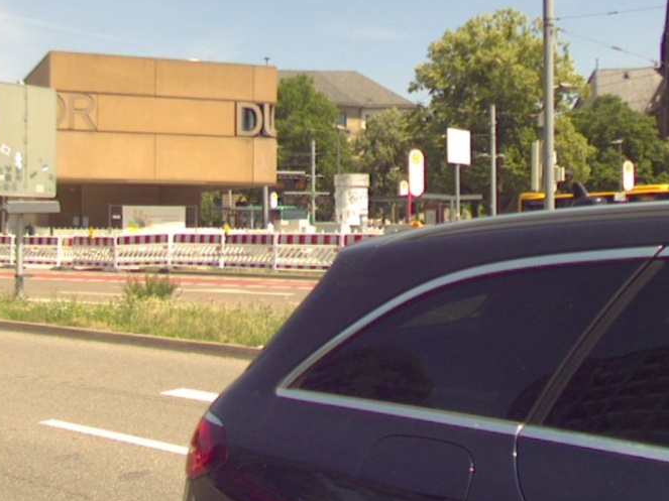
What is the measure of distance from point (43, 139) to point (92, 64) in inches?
928

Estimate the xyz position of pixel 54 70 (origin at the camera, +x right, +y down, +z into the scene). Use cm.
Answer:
(-1057, -656, 3668)

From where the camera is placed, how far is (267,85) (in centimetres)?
4029

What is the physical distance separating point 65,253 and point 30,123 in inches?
691

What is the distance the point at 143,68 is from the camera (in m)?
38.1

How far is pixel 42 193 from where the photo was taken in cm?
1488

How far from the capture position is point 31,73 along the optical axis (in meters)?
40.8

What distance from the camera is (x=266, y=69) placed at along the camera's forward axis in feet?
132

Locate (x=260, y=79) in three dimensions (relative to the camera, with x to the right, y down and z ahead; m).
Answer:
(-3.16, -6.77, 40.15)

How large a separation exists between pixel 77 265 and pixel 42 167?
53.9 feet

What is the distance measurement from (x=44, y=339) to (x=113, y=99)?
27.4 meters

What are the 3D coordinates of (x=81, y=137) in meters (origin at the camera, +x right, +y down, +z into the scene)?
(-9.68, -4.16, 37.18)

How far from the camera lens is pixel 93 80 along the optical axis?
1468 inches

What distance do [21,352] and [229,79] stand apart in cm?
3010

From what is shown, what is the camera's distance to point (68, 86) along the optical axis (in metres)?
36.9

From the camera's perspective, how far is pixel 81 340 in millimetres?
11375

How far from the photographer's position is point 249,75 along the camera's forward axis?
39.9 m

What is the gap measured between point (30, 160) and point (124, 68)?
78.9 feet
